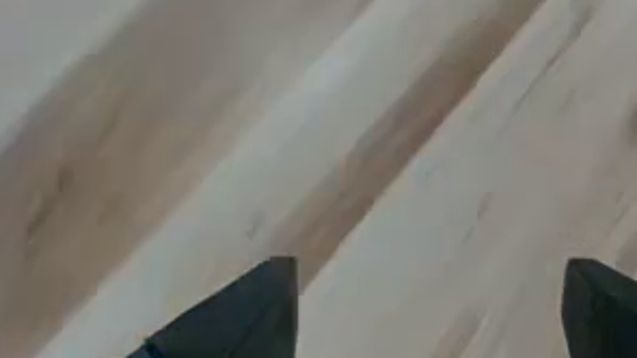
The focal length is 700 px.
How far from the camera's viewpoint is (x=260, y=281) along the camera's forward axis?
96mm

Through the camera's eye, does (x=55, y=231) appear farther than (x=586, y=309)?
Yes

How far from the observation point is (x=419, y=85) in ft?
0.73

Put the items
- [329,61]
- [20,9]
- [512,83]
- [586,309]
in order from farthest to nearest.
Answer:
[512,83]
[329,61]
[20,9]
[586,309]

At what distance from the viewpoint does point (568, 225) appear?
0.25 meters

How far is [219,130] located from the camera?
19.9 cm

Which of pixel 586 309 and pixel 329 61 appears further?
pixel 329 61

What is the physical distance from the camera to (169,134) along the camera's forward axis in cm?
19.4

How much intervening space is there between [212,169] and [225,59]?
0.102 feet

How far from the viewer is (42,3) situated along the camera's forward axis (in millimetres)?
182

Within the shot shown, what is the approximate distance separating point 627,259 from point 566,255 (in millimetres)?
30

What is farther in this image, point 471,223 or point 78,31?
point 471,223

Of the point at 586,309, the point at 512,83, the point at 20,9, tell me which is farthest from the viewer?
the point at 512,83

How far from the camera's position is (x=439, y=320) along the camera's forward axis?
0.23m

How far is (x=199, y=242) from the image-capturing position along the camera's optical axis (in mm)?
198

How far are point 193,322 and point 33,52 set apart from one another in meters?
0.12

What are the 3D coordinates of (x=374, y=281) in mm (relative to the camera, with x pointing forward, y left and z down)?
(217, -18, 32)

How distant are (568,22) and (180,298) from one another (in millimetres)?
163

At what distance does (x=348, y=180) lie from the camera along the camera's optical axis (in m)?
0.21

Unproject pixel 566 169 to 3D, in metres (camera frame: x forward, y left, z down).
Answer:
(0.245, -0.089, -0.004)

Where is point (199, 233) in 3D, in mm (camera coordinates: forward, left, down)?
(198, 32, 15)

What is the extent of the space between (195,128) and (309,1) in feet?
0.17
